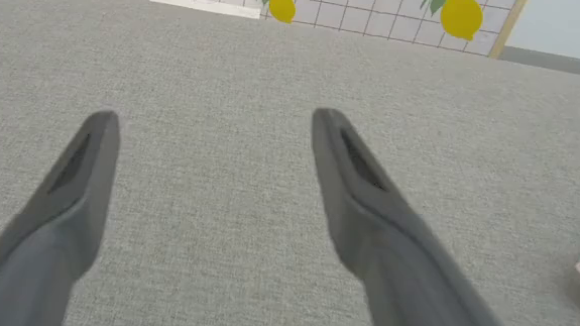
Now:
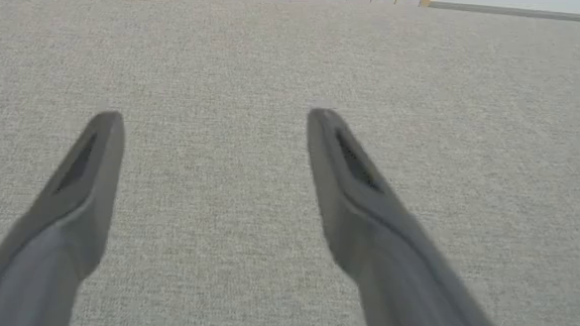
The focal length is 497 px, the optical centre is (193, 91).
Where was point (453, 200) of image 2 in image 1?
[537, 275]
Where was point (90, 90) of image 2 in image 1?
[179, 121]
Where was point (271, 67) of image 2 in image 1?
[355, 114]
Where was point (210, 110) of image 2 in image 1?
[294, 154]
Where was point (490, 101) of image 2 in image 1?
[578, 173]
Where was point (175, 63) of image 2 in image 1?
[260, 101]
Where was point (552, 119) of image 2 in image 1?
out of view
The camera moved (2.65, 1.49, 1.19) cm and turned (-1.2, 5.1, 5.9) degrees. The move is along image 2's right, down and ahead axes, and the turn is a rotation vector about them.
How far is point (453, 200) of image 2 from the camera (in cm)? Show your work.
In image 1: (537, 275)
Lens distortion: too large to triangulate
Depth by eye: about 23.7 cm
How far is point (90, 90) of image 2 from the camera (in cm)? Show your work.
In image 1: (179, 121)
Lens distortion: small
Without the rotation = (179, 121) rotated by (1.2, -5.1, -5.9) degrees = (137, 114)
Parallax in x = 137 - 90 = 47 px
Pixels from centre = 137 - 193 = -56 px
Depth = (focal length * move right - pixels from centre * move ahead) / parallax = (497 * 2.65 - (-56) * 1.19) / 47 = (1317.05 - (-66.64)) / 47 = 1383.69 / 47 = 29.4 cm
